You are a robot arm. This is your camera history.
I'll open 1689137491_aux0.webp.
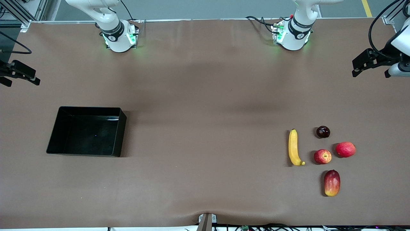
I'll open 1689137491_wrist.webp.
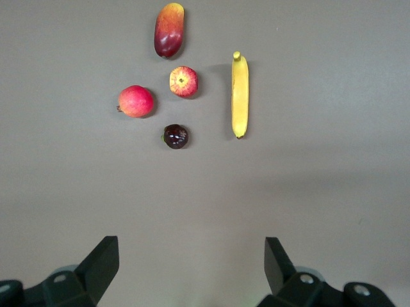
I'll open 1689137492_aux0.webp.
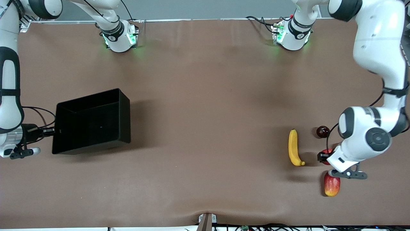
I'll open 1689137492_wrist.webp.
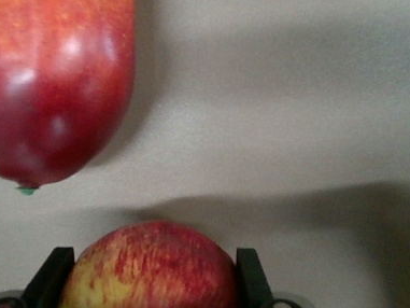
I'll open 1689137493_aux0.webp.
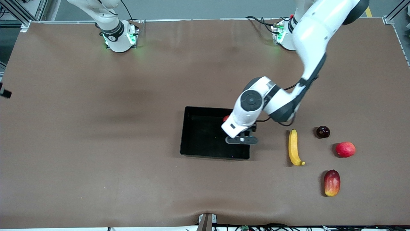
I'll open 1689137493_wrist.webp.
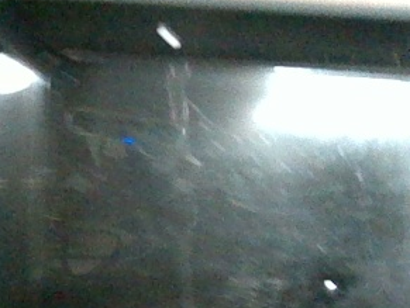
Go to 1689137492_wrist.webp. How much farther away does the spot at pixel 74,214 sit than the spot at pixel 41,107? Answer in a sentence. The difference in camera distance, the spot at pixel 74,214 minus the spot at pixel 41,107, is 64 millimetres.
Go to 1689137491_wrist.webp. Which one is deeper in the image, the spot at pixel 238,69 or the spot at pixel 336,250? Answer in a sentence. Seen from the camera, of the spot at pixel 336,250 and the spot at pixel 238,69 the further one is the spot at pixel 336,250.
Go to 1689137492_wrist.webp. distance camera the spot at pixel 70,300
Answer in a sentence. The distance from the camera to the spot at pixel 70,300 is 137 millimetres.
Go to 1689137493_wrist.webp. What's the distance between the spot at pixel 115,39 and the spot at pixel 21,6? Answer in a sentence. In the real scene, the spot at pixel 115,39 and the spot at pixel 21,6 are separated by 58 millimetres, point to point.
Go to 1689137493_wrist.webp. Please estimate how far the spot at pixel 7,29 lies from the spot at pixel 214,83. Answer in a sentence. The distance from the spot at pixel 7,29 to the spot at pixel 214,83 is 109 millimetres.
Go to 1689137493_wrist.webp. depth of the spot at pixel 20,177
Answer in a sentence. Measured from the camera, the spot at pixel 20,177 is 231 millimetres away.
